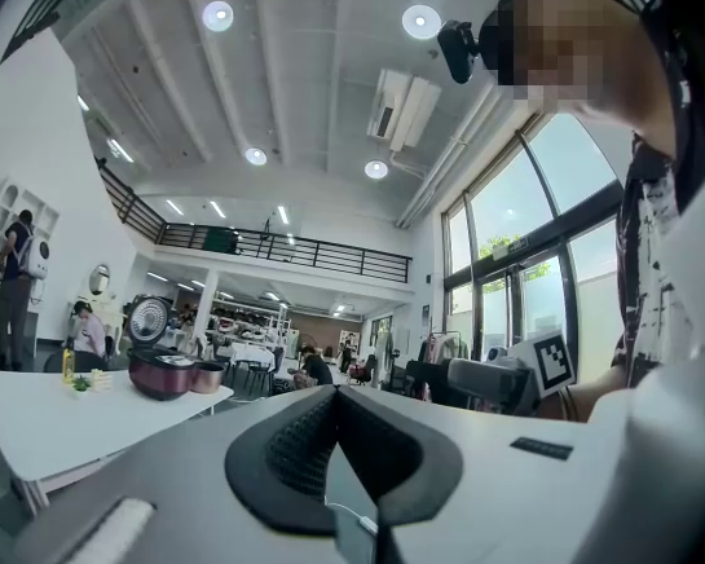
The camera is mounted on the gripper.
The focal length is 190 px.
- Which is at less depth: the cooker seen at (x=164, y=370) or point (x=333, y=290)? Reply in plain English.
- The cooker seen at (x=164, y=370) is closer to the camera.
- Given point (x=250, y=395) and point (x=261, y=233), return the one farther from the camera. Reply in plain English.
- The more distant is point (x=261, y=233).
- So how far is point (x=333, y=290) from the cooker seen at (x=164, y=370)? Round it. Reply in plain English.
- About 15 ft apart.
- Point (x=305, y=133) — depth? Round it. Reply in plain English.
- About 15 ft from the camera.
- I'd like the distance from the camera to point (x=164, y=326). Round it. Reply in plain English.
- It's roughly 3 ft from the lens.
- Does the camera see point (x=195, y=214) from a shorter distance than point (x=390, y=360)?
- no
- Using depth, how far is point (x=261, y=233) from point (x=390, y=360)? Round it. Reply in plain English.
- I'd say 16 ft.
